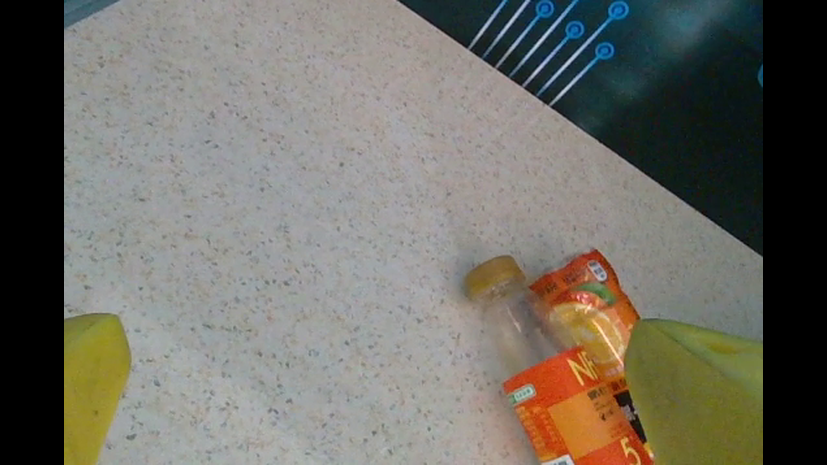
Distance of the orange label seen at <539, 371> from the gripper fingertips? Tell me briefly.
My estimate: 25.3 centimetres.
